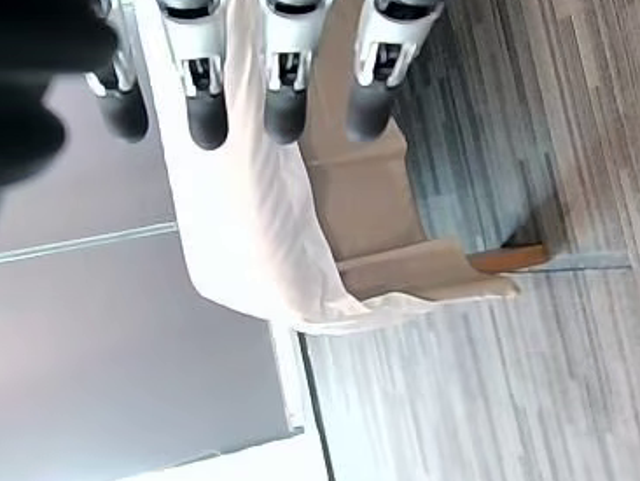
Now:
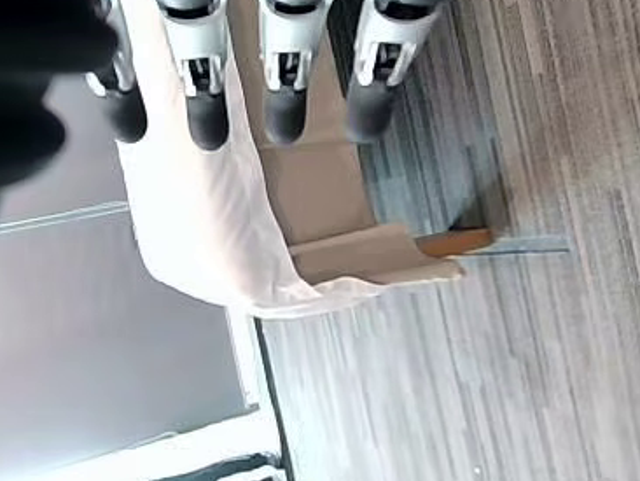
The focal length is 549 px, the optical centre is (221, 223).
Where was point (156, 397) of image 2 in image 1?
[200, 416]
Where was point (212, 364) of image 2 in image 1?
[256, 384]
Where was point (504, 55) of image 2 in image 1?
[557, 67]
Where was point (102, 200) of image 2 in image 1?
[149, 218]
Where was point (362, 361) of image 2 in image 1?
[411, 383]
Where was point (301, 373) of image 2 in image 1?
[347, 395]
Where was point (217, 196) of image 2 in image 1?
[265, 213]
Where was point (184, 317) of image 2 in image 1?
[228, 336]
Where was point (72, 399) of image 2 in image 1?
[117, 415]
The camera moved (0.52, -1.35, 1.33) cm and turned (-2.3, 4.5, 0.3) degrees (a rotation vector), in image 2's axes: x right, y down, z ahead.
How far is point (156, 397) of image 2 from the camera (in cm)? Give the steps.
Same point in image 1: (200, 416)
Lens distortion: small
Without the rotation = (200, 416) rotated by (2.3, -4.5, -0.3) degrees = (158, 393)
Shift in y = 393 - 397 = -4 px, too small to triangulate
Depth: about 225.6 cm
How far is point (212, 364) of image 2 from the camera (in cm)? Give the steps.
Same point in image 1: (256, 384)
Lens distortion: small
Without the rotation = (256, 384) rotated by (2.3, -4.5, -0.3) degrees = (213, 360)
Shift in y = 360 - 364 = -4 px, too small to triangulate
Depth: about 231.0 cm
